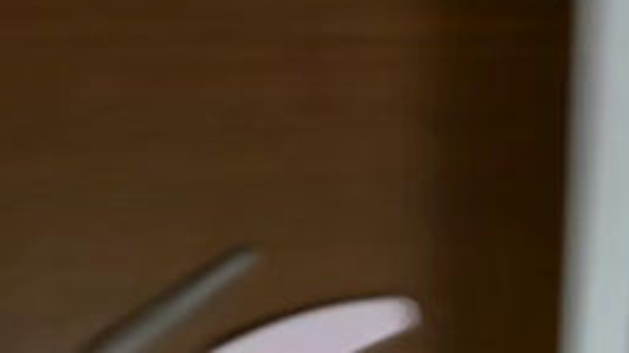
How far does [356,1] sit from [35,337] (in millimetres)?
154

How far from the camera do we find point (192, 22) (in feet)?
0.823

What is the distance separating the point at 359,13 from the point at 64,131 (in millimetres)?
101

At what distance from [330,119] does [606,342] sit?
0.352 feet

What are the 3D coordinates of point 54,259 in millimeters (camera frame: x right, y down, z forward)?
(-84, 28, 268)

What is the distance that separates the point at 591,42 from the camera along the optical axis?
0.632 feet

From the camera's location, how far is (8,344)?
27.4cm

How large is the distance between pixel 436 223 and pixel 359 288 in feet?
0.110

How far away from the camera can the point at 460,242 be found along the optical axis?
0.253 m

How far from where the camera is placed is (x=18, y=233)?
0.268 meters

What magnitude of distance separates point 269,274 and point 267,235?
0.51 inches

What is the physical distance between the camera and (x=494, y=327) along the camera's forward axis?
0.839 feet

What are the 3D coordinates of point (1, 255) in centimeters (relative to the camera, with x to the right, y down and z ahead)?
(-10.2, 2.6, 26.9)

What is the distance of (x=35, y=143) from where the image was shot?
0.262m

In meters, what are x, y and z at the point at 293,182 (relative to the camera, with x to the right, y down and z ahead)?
(-0.006, 0.002, 0.255)

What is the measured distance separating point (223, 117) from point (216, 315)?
0.216 ft

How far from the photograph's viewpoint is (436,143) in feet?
0.816

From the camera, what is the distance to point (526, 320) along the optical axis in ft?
0.834
